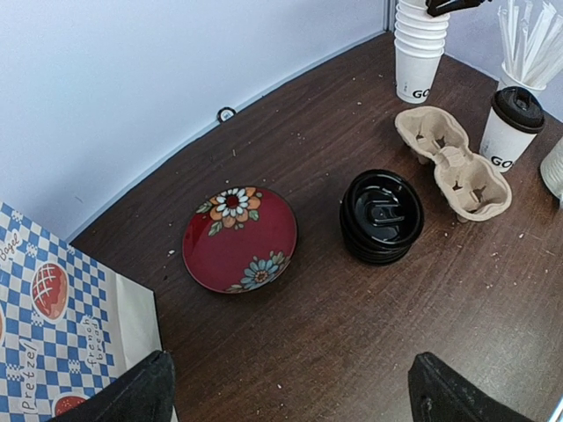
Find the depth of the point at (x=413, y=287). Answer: ~329mm
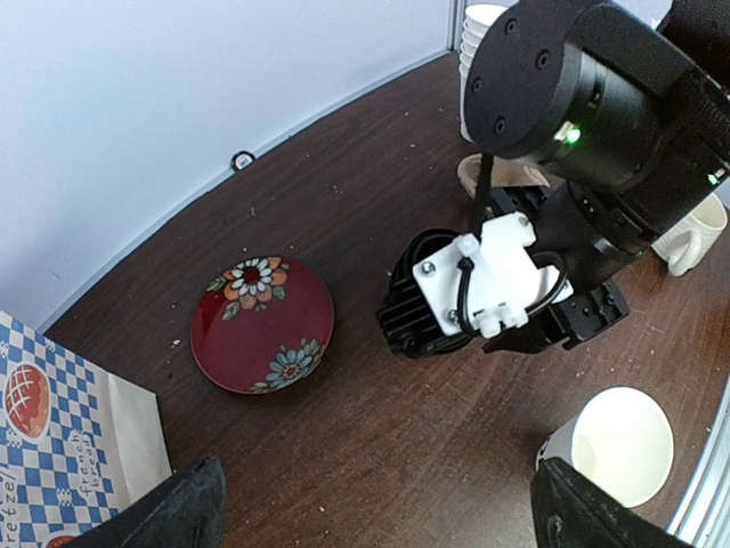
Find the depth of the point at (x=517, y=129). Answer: ~106mm
